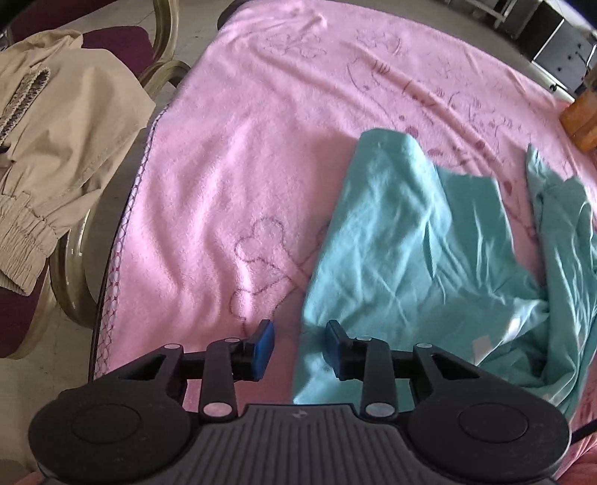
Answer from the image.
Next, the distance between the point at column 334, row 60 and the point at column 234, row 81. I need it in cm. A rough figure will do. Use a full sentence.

Measured point to point, the point at column 334, row 60 and the point at column 234, row 81 are 11 centimetres apart.

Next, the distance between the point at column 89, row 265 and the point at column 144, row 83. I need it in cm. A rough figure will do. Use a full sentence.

Measured point to point, the point at column 89, row 265 and the point at column 144, row 83 are 17 centimetres apart.

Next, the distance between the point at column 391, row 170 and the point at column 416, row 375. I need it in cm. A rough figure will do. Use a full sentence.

Measured point to point, the point at column 391, row 170 and the point at column 416, row 375 are 15 centimetres apart.

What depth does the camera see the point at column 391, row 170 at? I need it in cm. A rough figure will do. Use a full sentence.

The camera is separated from the point at column 391, row 170 by 18 centimetres.

